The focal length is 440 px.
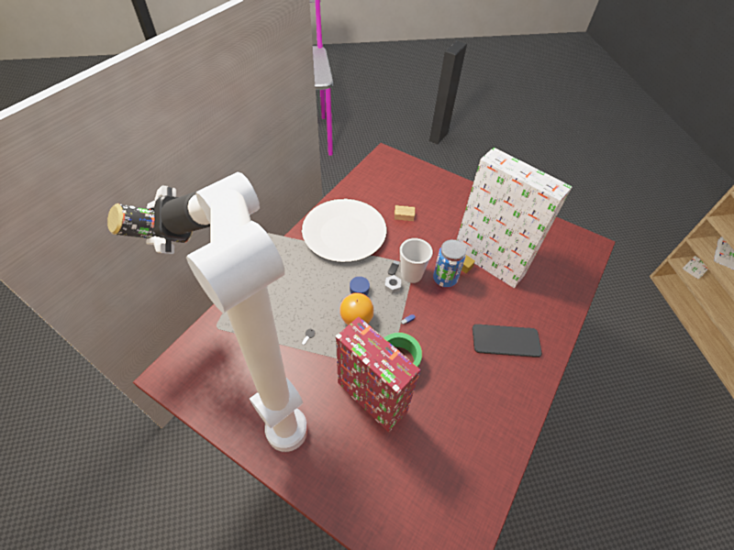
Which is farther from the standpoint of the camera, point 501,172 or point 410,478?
point 501,172

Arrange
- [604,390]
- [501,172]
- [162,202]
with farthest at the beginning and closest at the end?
[604,390]
[501,172]
[162,202]

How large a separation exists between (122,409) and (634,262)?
2.445 meters

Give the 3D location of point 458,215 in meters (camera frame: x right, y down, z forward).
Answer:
(0.270, -0.175, 1.293)

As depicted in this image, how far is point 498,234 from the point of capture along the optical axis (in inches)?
41.81

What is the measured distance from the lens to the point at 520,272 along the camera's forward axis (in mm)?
1091

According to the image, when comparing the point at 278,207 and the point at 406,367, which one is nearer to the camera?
the point at 406,367

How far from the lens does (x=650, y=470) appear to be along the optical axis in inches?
64.01

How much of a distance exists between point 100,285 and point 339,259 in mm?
610

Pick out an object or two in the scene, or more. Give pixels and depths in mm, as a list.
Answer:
- jar (450, 263): 1053 mm
- phone (506, 340): 1038 mm
- box (374, 373): 762 mm

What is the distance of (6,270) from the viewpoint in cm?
89.2

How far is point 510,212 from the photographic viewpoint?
0.996 m

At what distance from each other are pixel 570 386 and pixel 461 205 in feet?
3.295

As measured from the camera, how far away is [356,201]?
128.2 cm

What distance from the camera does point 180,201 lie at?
69.0 cm

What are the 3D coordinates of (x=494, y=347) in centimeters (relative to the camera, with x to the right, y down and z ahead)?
(29.8, 17.1, 102.5)

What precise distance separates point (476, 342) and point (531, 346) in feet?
0.425

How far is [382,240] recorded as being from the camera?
1.194 m
